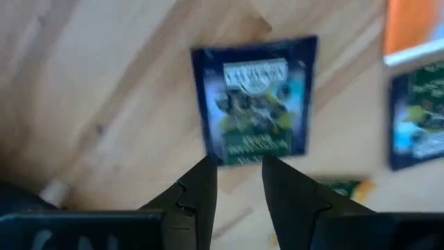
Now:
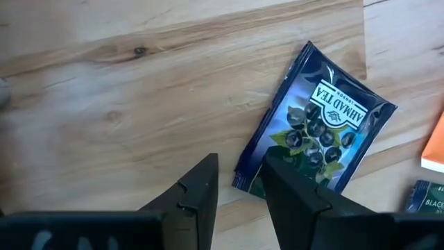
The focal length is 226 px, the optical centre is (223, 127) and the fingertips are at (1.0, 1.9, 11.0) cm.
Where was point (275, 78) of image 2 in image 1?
[188, 87]
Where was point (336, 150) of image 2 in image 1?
[277, 106]
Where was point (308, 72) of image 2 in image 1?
[209, 66]
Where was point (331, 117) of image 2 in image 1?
[253, 86]
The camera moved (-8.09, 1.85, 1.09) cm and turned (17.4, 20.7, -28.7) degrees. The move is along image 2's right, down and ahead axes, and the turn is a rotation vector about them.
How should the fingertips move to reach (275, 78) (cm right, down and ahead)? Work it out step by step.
In image 1: (188, 87)
Lens distortion: small
With the camera's turn undone = (188, 87) rotated by (-17.4, -20.7, 28.7) degrees = (110, 119)
Parallax in x = 110 − 275 = -165 px
Pixels from centre = 110 − 223 = -113 px
Depth = (focal length × move right − pixels from centre × move ahead) / parallax = (226 × (-8.09) − (-113) × 1.09) / (-165) = (-1828.34 − (-123.17)) / (-165) = -1705.17 / (-165) = 10.3 cm
Right of the camera = (x − centre x) × depth / focal length = (275 − 223) × 10.3 / 226 = 2.4 cm
Down from the camera = (y − centre y) × depth / focal length = (78 − 127) × 10.3 / 226 = -2.2 cm
Offset = (right, down, depth) − fingertips = (2.4, -2.2, 10.3) − (1.0, 1.9, 11.0) = (1.4, -4.1, -0.7) cm
Between the fingers? no
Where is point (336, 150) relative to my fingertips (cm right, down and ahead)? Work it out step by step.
In image 1: (277, 106)
Lens distortion: small
With the camera's turn undone = (277, 106) rotated by (-17.4, -20.7, 28.7) degrees = (183, 182)
Parallax in x = 183 − 336 = -153 px
Pixels from centre = 183 − 223 = -40 px
Depth = (focal length × move right − pixels from centre × move ahead) / parallax = (226 × (-8.09) − (-40) × 1.09) / (-153) = (-1828.34 − (-43.6)) / (-153) = -1784.74 / (-153) = 11.7 cm
Right of the camera = (x − centre x) × depth / focal length = (336 − 223) × 11.7 / 226 = 5.8 cm
Down from the camera = (y − centre y) × depth / focal length = (150 − 127) × 11.7 / 226 = 1.2 cm
Offset = (right, down, depth) − fingertips = (5.8, 1.2, 11.7) − (1.0, 1.9, 11.0) = (4.8, -0.7, 0.7) cm
Between the fingers? maybe
